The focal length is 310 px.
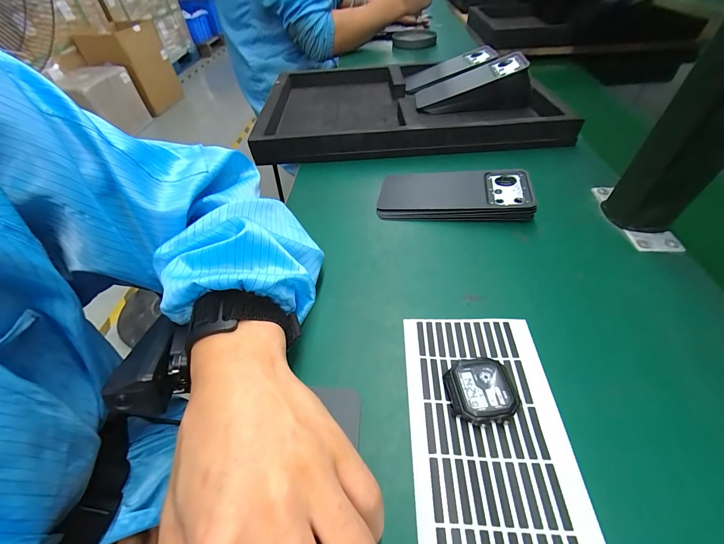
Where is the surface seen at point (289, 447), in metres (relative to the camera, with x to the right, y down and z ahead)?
(-0.033, 0.080, 0.142)

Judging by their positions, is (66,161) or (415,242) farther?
(415,242)

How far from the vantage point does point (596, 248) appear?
0.284 metres

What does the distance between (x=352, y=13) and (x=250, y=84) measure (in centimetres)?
33.8

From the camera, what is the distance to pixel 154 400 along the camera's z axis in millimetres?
186

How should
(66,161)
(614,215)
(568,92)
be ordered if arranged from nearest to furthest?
1. (66,161)
2. (614,215)
3. (568,92)

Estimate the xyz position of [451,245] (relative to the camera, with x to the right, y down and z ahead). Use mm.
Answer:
(88, -26, 303)

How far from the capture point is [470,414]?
188 mm

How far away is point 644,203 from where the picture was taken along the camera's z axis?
0.926 ft

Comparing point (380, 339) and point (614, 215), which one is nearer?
point (380, 339)

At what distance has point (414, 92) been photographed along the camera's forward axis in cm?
54.5

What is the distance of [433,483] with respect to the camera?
0.174 meters

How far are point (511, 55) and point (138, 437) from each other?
2.240 feet

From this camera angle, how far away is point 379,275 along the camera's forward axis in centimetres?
28.1

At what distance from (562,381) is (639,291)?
10.9 cm

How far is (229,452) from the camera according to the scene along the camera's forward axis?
0.136 m

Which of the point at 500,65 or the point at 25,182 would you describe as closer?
the point at 25,182

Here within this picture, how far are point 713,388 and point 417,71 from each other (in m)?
0.618

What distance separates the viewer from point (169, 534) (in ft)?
0.459

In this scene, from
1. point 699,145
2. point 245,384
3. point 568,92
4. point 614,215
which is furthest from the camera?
point 568,92

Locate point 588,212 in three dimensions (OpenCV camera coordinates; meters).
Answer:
(0.235, -0.061, 0.321)

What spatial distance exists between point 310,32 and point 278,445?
87.5 cm

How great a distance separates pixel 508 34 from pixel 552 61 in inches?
3.91
